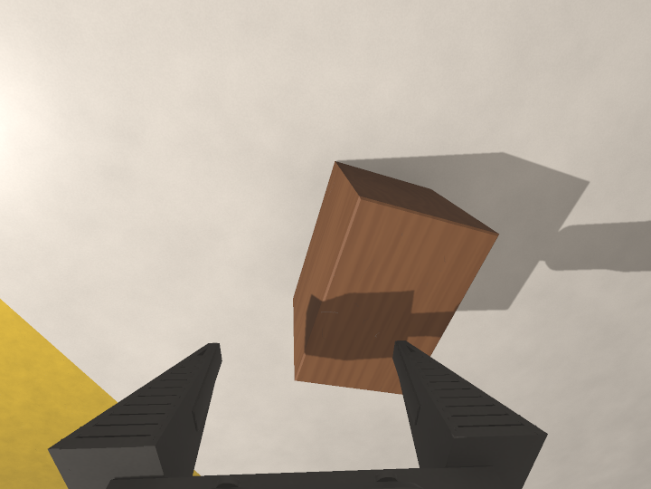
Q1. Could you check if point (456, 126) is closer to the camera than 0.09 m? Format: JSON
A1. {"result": false}

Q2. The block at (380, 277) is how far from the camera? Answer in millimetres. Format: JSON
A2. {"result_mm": 118}

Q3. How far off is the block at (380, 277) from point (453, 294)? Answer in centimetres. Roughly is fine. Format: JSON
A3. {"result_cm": 3}

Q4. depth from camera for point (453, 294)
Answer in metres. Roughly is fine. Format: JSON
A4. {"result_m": 0.13}

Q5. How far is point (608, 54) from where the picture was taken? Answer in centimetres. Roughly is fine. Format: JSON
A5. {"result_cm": 15}

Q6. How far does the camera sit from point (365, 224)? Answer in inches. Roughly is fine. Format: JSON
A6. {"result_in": 4}

